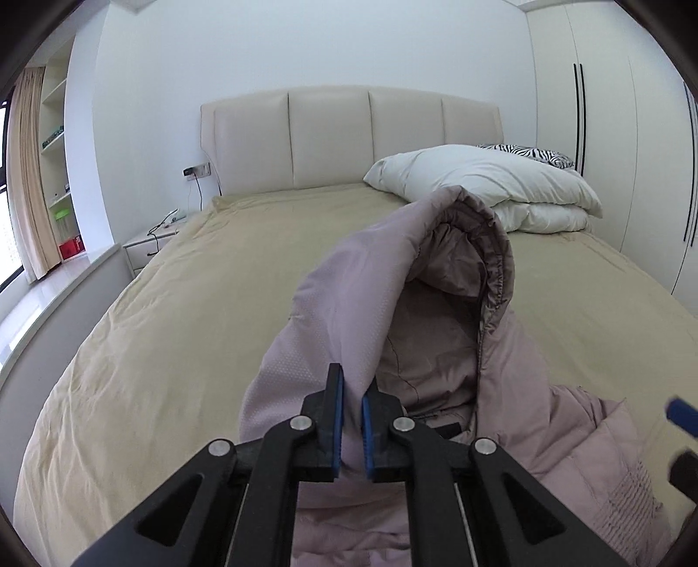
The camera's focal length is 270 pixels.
[INFO] the folded white duvet near [484, 188] depth (from camera): 25.8 in
[INFO] spatial distance the nightstand near [153, 244] to the folded white duvet near [484, 188]: 62.2 in
[INFO] 3D dist the padded headboard near [349, 140] to the spot at [520, 134]: 53.0 in
[INFO] distance between the spot at [198, 463] and the spot at [376, 450]: 2.0 in
[INFO] the padded headboard near [349, 140] z distance from camera: 50.2 in
